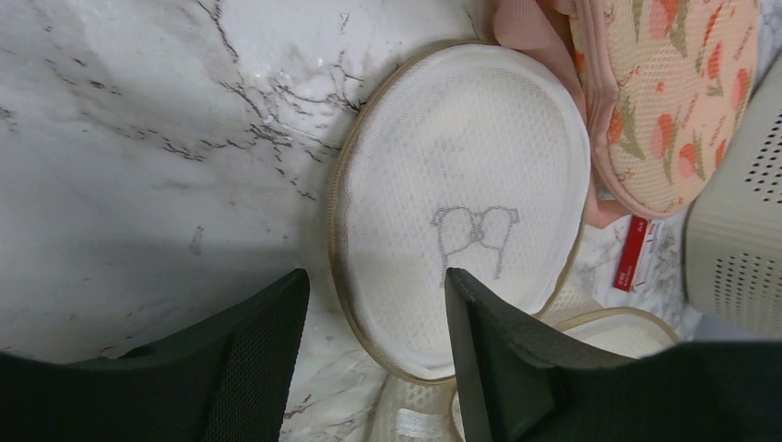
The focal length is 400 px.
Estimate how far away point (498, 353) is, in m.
0.078
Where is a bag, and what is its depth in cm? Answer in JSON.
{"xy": [663, 52], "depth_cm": 19.5}
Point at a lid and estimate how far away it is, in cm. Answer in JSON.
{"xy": [463, 177], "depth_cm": 19.2}
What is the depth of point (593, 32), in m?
0.148
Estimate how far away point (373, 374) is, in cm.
19.3
